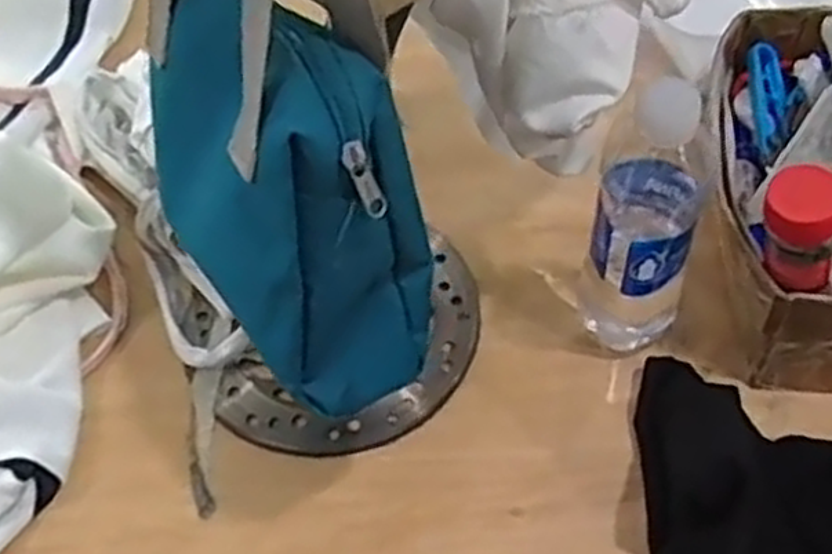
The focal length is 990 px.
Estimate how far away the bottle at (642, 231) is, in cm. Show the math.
Edges: (670, 74), (621, 353)
Real span ≈ 16.8 cm
Span in the image = √((670 − 621)² + (353 − 74)²) = 283 px
Distance from the camera = focal length × real span / span in the image = 990 × 16.8 / 283 = 58.8 cm
